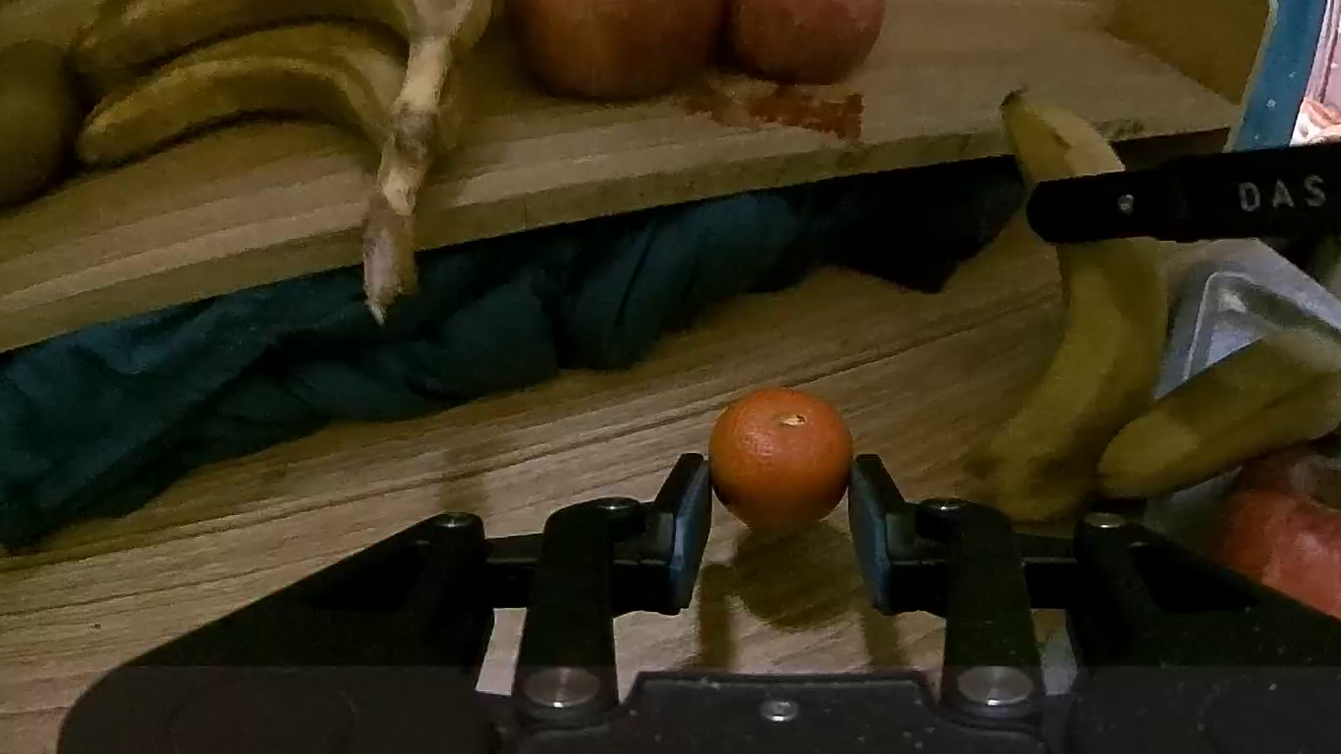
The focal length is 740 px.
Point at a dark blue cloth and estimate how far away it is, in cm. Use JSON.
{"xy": [511, 326], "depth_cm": 20.1}
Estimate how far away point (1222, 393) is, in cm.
16.7
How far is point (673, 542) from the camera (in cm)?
10.7
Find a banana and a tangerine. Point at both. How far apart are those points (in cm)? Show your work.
Banana: pixel (1290, 389), depth ≈ 16.2 cm
Tangerine: pixel (780, 451), depth ≈ 14.5 cm
Gap across the image ≈ 13.6 cm
Depth gap = 16.2 - 14.5 = 1.7 cm
Distance = √(gap across the image² + depth gap²) = √(13.6² + 1.7²) = 13.7 cm
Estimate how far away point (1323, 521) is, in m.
0.135
